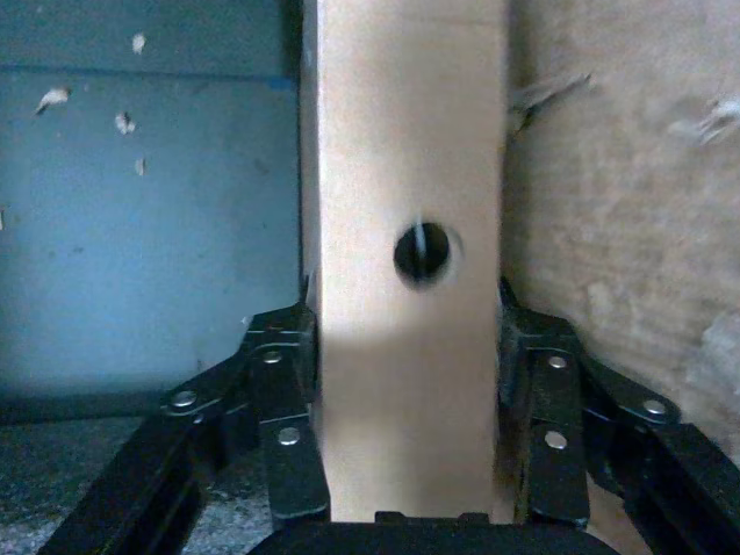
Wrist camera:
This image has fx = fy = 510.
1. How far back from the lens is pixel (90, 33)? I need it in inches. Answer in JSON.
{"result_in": 9.1}
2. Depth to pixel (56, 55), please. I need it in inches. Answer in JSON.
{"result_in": 9.1}
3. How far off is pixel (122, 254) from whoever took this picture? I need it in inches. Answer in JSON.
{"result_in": 10.0}
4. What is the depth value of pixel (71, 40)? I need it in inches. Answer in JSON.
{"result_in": 9.1}
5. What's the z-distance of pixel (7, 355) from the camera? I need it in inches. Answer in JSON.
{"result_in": 10.1}
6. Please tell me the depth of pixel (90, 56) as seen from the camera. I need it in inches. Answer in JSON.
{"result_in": 9.2}
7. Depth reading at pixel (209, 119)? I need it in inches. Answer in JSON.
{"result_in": 9.9}
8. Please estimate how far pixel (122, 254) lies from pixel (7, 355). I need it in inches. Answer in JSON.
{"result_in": 3.1}
